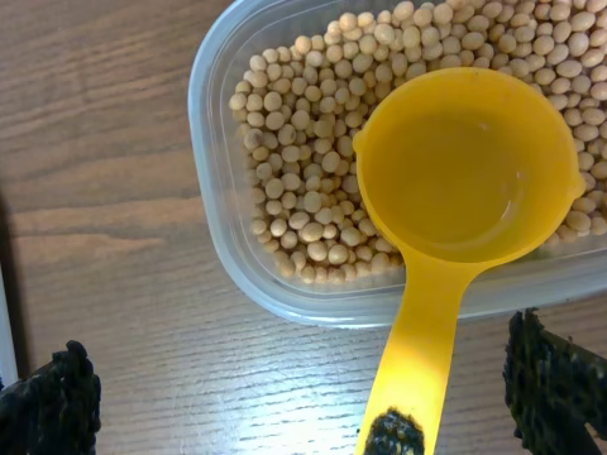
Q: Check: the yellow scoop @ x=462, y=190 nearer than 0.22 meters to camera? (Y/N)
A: Y
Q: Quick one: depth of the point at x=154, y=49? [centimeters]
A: About 21.7 centimeters.
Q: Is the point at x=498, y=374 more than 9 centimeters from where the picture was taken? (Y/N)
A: Y
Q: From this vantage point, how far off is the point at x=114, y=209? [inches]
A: 8.7 inches.
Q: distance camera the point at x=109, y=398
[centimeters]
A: 22.5 centimeters from the camera.
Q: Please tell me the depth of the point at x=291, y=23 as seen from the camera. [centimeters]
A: Somewhere near 14.6 centimeters.
